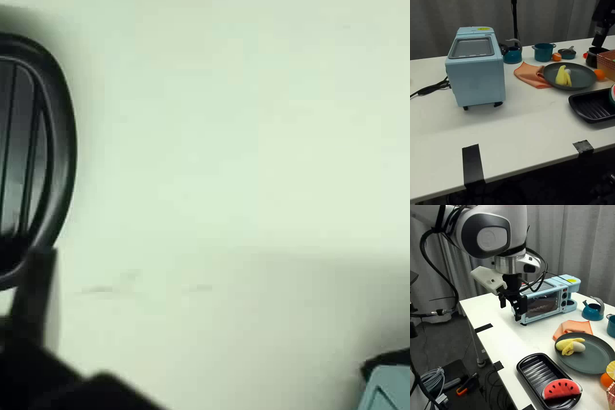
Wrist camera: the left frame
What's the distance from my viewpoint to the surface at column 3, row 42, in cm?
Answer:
About 35.8 cm from the camera.
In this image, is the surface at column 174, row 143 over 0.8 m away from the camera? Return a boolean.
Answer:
False
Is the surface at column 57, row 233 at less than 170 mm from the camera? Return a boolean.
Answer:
False
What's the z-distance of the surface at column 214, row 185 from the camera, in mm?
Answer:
Maybe 452 mm.
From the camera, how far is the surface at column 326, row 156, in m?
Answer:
Estimated at 0.467 m.
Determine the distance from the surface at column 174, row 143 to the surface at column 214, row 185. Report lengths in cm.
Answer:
It comes to 3.9 cm.
